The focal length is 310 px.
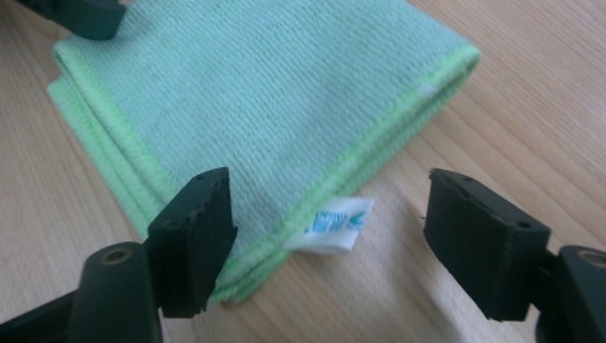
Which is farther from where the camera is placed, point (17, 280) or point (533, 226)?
point (17, 280)

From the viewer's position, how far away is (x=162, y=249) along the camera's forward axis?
2.49 inches

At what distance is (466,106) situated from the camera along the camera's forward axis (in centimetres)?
13.1

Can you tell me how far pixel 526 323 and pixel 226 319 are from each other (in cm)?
8.9

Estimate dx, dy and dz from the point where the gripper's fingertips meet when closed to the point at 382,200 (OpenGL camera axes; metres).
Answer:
(0.021, -0.002, -0.004)

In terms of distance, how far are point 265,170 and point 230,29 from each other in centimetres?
5.7

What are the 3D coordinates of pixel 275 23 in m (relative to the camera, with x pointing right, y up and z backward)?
(-0.009, 0.052, -0.108)

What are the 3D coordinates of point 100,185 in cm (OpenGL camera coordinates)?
(-8.0, -0.5, -12.3)

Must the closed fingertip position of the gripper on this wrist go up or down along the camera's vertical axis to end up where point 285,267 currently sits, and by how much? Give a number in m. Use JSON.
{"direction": "down", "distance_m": 0.025}

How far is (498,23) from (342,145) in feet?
0.367

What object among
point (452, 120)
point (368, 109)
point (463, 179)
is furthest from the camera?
point (452, 120)

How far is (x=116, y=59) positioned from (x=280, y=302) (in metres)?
0.119

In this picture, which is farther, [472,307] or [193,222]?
[472,307]

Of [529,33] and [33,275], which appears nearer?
[33,275]

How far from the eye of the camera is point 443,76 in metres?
0.102

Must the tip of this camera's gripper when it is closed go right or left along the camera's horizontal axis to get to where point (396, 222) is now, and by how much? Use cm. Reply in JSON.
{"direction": "right", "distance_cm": 2.6}

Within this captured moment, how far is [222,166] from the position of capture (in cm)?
9.6

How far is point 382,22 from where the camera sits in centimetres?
9.6

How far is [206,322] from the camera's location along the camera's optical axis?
10.2cm

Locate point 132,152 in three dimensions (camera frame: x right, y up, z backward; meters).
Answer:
(-0.063, 0.008, -0.116)

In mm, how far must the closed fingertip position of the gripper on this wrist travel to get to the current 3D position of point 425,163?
42

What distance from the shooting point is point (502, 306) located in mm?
67

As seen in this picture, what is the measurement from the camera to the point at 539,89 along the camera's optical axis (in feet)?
0.436

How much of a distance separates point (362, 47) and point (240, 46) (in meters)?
0.042

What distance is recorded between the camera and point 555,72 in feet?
0.447

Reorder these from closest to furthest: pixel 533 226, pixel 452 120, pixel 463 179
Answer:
pixel 533 226 → pixel 463 179 → pixel 452 120
